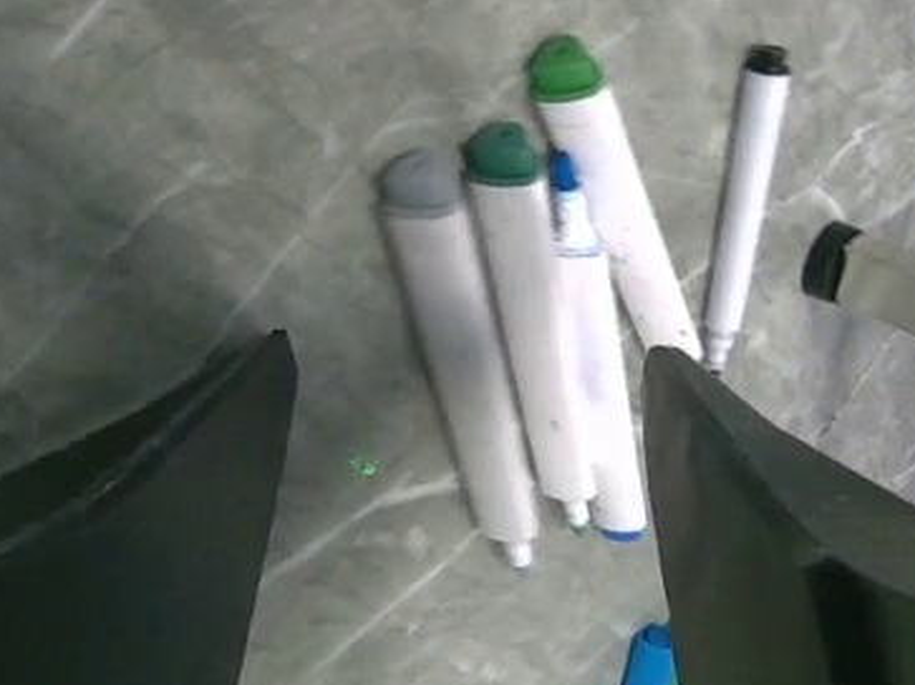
To line the gripper up with the white pen seen at (765, 86), it needs to move 6 centimetres right.
Along the tool axis, the green cap seen at (568, 74) sits beyond the tool tip by 5 centimetres.
From the lens, the white pen seen at (765, 86) is about 22 centimetres away.
Along the gripper's pointing direction, the blue cap seen at (563, 164) lies ahead of the fingertips by 5 centimetres.
To center on the blue cap seen at (563, 164), the arm must translate right.
